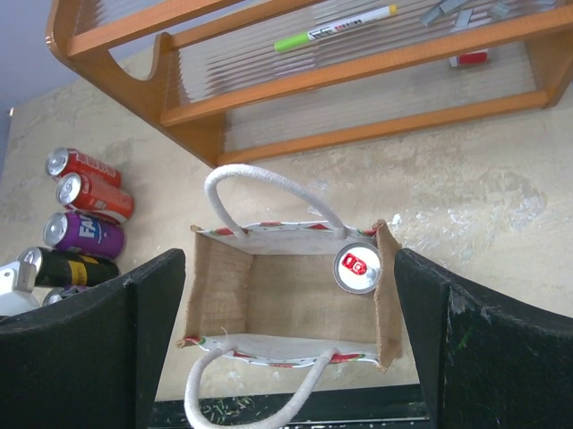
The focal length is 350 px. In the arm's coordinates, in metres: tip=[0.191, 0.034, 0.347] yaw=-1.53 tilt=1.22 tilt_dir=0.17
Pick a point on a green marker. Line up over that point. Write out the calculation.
Green marker: pixel (351, 22)
Where the gripper would land: (368, 296)
Error right in the picture ≈ 0.009 m, ignoring height (the point only appears left of the landing spot because of the viewpoint)
Error up in the picture ≈ 0.294 m
Picture right, in the arm's axes = (cos(yaw), sin(yaw)) = (cos(-1.53), sin(-1.53)) = (0.041, -0.999)
Picture up, in the arm's axes = (-sin(yaw), cos(yaw)) = (0.999, 0.041)
Move = error right × picture right + error up × picture up = 0.009 × (0.041, -0.999) + 0.294 × (0.999, 0.041) = (0.294, 0.003) m
Goal = tip + move = (0.191, 0.034) + (0.294, 0.003) = (0.485, 0.037) m
Length of the move = √(0.294² + 0.003²) = 0.294 m
Lined up before moving (within 0.02 m)? 0.294 ≥ 0.02, so no
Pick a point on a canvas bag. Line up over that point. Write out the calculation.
Canvas bag: pixel (265, 288)
Where the gripper would land: (368, 296)
Error right in the picture ≈ -0.168 m
Error up in the picture ≈ 0.029 m
Picture right, in the arm's axes = (cos(yaw), sin(yaw)) = (cos(-1.53), sin(-1.53)) = (0.041, -0.999)
Picture up, in the arm's axes = (-sin(yaw), cos(yaw)) = (0.999, 0.041)
Move = error right × picture right + error up × picture up = -0.168 × (0.041, -0.999) + 0.029 × (0.999, 0.041) = (0.022, 0.169) m
Goal = tip + move = (0.191, 0.034) + (0.022, 0.169) = (0.213, 0.203) m
Length of the move = √(0.022² + 0.169²) = 0.170 m
Lined up before moving (within 0.02 m)? 0.170 ≥ 0.02, so no
